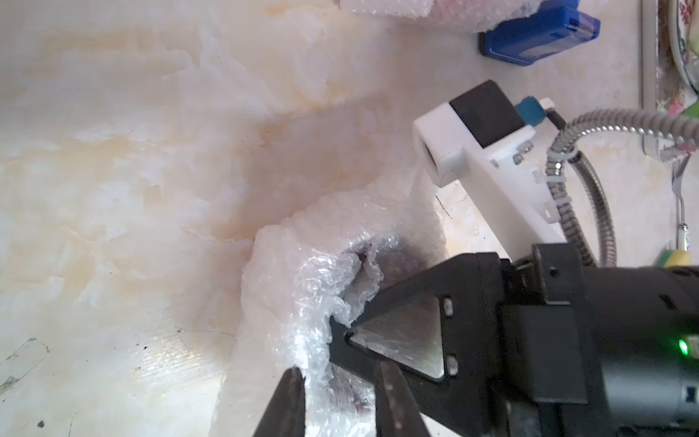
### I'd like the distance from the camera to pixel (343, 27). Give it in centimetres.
23.3 centimetres or so.

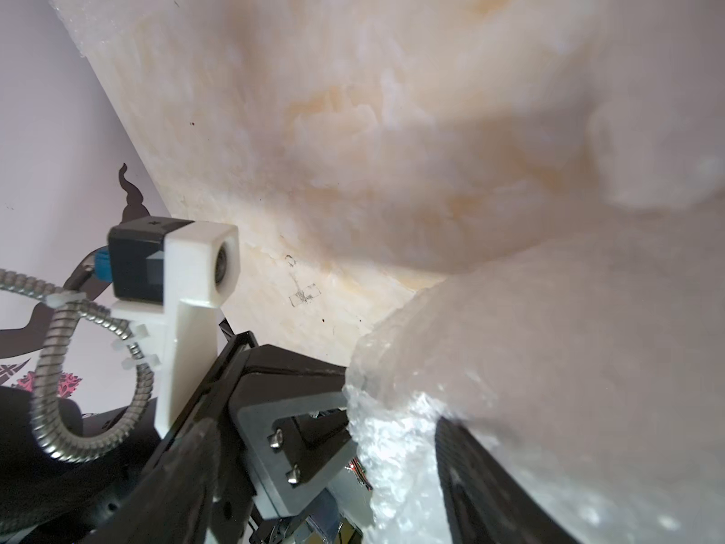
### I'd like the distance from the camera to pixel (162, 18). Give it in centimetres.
21.1 centimetres or so.

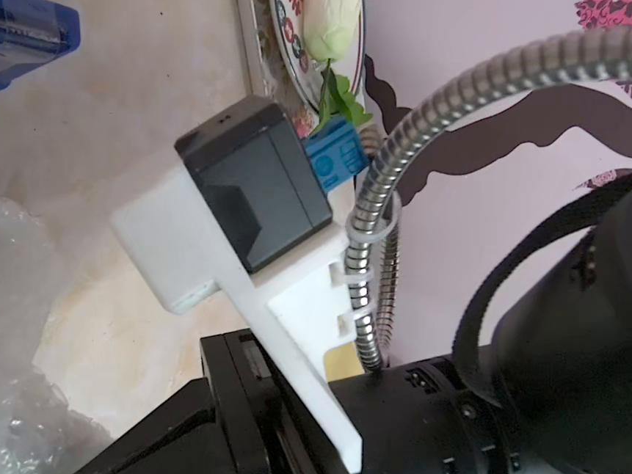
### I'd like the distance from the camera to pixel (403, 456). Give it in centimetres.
14.8 centimetres or so.

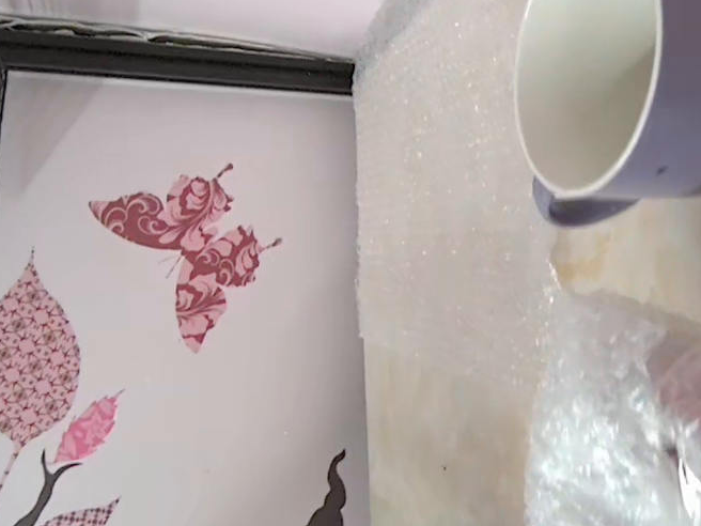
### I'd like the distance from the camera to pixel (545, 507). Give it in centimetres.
24.0 centimetres or so.

